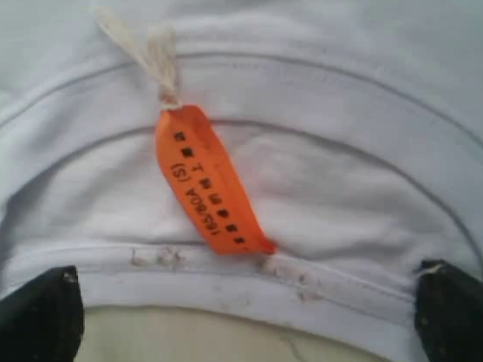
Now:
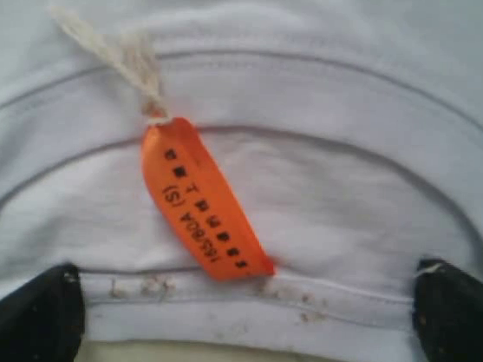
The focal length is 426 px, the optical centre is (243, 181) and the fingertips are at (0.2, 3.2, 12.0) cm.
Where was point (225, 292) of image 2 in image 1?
[229, 267]
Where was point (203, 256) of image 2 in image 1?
[205, 229]
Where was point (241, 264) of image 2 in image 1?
[239, 240]
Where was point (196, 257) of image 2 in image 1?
[199, 229]
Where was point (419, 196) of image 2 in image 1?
[416, 199]
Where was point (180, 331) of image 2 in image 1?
[189, 298]
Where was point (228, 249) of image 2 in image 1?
[227, 225]
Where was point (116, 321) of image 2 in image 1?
[135, 287]
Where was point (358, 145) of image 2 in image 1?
[357, 146]
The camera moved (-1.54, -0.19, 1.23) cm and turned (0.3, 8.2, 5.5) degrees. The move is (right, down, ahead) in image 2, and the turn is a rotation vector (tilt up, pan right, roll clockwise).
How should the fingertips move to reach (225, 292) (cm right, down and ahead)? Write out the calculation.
In image 1: (229, 267)
Lens distortion: small
Corrected for the turn = (229, 267) rotated by (-0.3, -8.2, -5.5) degrees = (176, 274)
Parallax in x = 176 - 225 = -49 px
Pixels from centre = 176 - 243 = -67 px
Depth = (focal length * move right - pixels from centre * move ahead) / parallax = (426 * (-1.54) - (-67) * 1.23) / (-49) = (-656.04 - (-82.41)) / (-49) = -573.63 / (-49) = 11.7 cm
Right of the camera = (x - centre x) * depth / focal length = (225 - 243) * 11.7 / 426 = -0.5 cm
Down from the camera = (y - centre y) * depth / focal length = (292 - 181) * 11.7 / 426 = 3.0 cm
From the fingertips = (right, down, depth) - fingertips = (-0.5, 3.0, 11.7) - (0.2, 3.2, 12.0) = (-0.7, -0.2, -0.3) cm
If I closed now, would that point be between the fingertips? yes
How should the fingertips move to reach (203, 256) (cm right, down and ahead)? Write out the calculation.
In image 1: (205, 229)
Lens distortion: small
Corrected for the turn = (205, 229) rotated by (-0.3, -8.2, -5.5) degrees = (147, 239)
Parallax in x = 147 - 203 = -56 px
Pixels from centre = 147 - 243 = -96 px
Depth = (focal length * move right - pixels from centre * move ahead) / parallax = (426 * (-1.54) - (-96) * 1.23) / (-56) = (-656.04 - (-118.08)) / (-56) = -537.96 / (-56) = 9.6 cm
Right of the camera = (x - centre x) * depth / focal length = (203 - 243) * 9.6 / 426 = -0.9 cm
Down from the camera = (y - centre y) * depth / focal length = (256 - 181) * 9.6 / 426 = 1.7 cm
From the fingertips = (right, down, depth) - fingertips = (-0.9, 1.7, 9.6) - (0.2, 3.2, 12.0) = (-1.1, -1.5, -2.4) cm
If I closed now, would that point be between the fingertips? no
